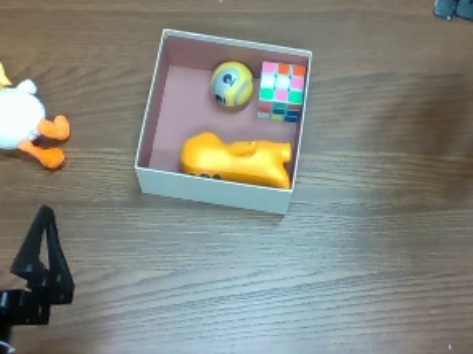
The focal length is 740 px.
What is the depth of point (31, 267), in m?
0.61
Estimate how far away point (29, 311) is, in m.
0.64
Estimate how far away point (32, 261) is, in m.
0.62
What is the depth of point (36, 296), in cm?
65.6
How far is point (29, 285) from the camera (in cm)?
63.1
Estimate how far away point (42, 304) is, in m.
0.66
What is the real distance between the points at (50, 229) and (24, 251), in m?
0.05
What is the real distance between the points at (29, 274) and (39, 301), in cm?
4.5
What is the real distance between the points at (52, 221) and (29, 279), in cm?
6.6
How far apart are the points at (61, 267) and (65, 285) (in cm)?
1.8
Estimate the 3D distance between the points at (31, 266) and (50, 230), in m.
0.06
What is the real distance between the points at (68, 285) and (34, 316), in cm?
3.9
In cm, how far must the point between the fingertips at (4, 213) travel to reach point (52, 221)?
5.4
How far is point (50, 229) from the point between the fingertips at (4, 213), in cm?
5.7
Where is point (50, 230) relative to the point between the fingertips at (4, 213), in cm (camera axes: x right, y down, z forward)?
5.0, 1.5, -2.4
